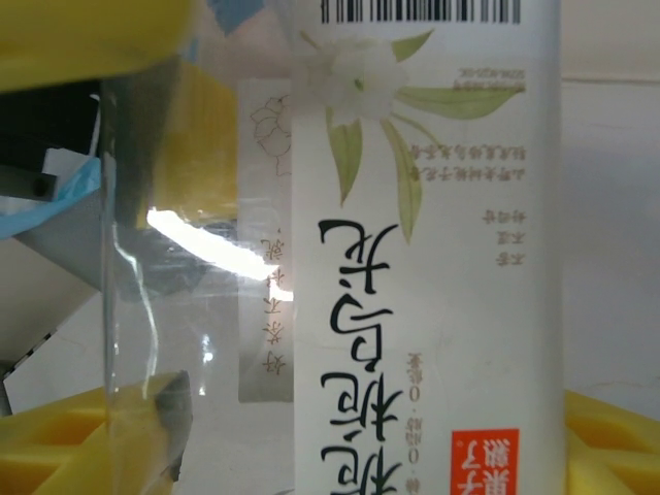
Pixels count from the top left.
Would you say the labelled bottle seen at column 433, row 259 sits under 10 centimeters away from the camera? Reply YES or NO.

YES

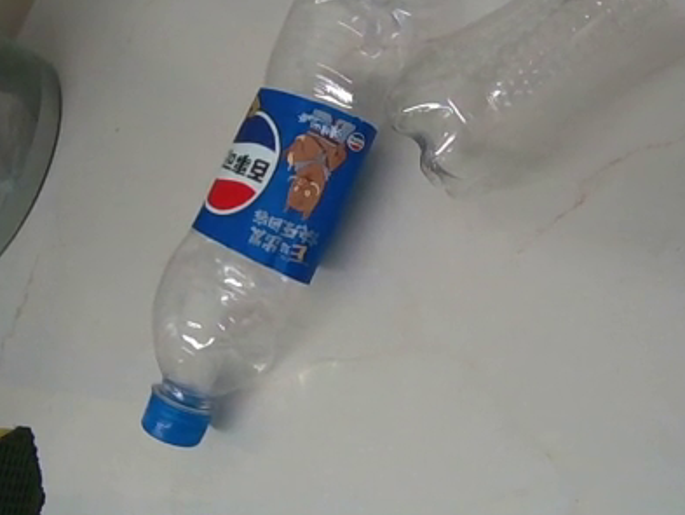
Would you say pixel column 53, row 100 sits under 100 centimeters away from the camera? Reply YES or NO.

YES

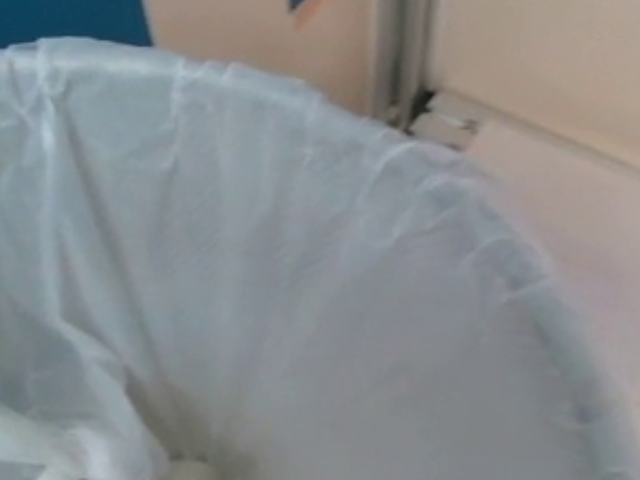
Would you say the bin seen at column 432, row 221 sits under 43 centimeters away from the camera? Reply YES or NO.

YES

